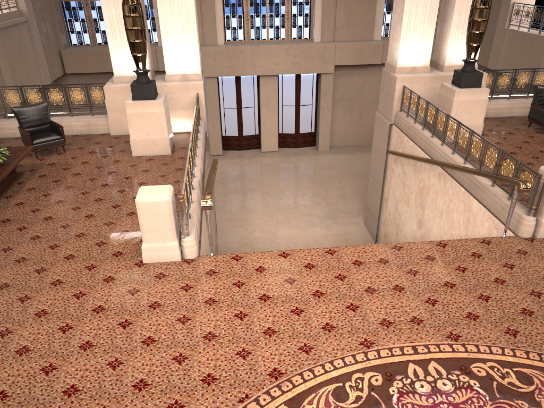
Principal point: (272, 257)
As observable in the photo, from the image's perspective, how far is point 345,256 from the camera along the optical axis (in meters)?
5.59

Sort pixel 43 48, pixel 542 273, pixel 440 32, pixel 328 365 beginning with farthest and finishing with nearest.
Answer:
pixel 43 48 → pixel 440 32 → pixel 542 273 → pixel 328 365

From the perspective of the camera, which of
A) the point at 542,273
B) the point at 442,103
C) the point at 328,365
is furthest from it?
the point at 442,103

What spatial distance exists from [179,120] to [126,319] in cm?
605

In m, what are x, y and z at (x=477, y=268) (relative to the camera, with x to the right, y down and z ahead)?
(2.34, 0.12, 5.34)

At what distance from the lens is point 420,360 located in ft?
13.5

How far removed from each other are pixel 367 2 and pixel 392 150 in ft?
26.2

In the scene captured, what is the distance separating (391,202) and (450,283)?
222 inches

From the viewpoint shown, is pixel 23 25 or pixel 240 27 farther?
pixel 240 27

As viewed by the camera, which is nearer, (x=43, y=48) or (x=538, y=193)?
(x=538, y=193)

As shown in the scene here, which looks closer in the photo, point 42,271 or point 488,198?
point 42,271

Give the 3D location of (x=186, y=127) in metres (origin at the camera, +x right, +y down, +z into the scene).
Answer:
(-1.78, -2.69, 9.70)

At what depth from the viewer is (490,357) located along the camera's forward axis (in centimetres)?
415

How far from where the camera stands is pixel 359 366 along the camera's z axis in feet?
13.4

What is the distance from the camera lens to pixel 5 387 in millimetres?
3916

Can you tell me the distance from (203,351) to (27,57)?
1217cm

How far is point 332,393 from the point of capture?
383 cm

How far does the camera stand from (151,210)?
5.19m

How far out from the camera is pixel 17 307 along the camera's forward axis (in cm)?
483

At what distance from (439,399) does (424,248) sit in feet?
7.78

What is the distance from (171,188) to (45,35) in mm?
11625

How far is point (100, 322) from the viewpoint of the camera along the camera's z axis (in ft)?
15.1

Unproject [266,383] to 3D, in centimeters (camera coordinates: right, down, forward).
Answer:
(-4, 105, 392)
